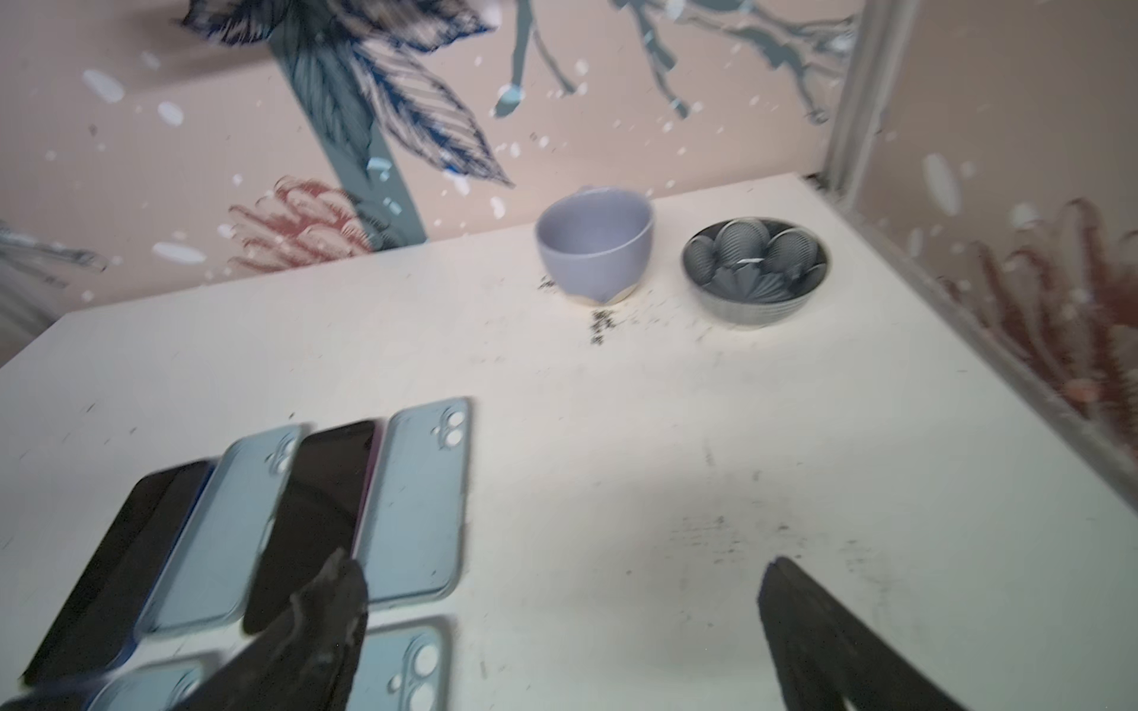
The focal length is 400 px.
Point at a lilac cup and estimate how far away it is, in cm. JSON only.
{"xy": [594, 228], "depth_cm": 43.5}
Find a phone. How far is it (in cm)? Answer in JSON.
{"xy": [322, 499], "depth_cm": 31.4}
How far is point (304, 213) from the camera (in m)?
0.562
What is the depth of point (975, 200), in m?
0.359
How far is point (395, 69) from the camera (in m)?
0.460
